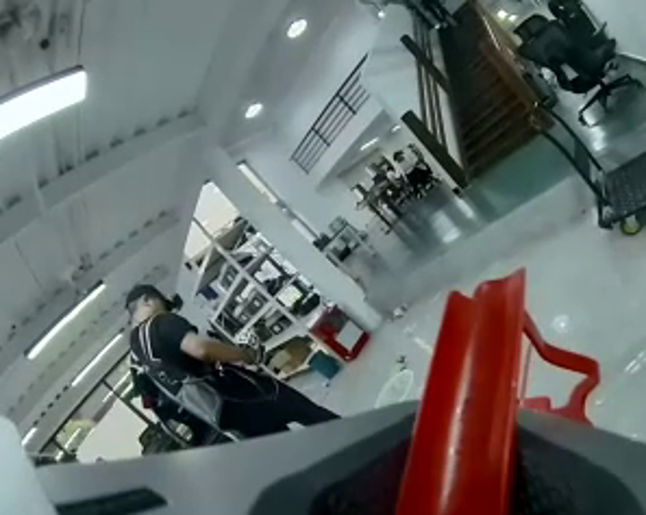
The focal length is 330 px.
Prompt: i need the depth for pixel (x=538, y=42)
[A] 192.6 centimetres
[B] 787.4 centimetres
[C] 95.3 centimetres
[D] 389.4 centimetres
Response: A

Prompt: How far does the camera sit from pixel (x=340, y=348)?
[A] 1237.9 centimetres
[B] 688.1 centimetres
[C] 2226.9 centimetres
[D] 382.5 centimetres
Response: D

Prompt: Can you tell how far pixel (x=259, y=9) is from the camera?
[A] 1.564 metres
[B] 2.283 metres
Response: B

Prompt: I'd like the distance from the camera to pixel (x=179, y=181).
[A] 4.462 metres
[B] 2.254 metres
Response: A

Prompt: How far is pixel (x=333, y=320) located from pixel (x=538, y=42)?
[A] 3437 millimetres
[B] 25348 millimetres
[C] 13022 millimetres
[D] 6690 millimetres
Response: A

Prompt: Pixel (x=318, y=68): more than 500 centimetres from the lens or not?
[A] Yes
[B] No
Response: A

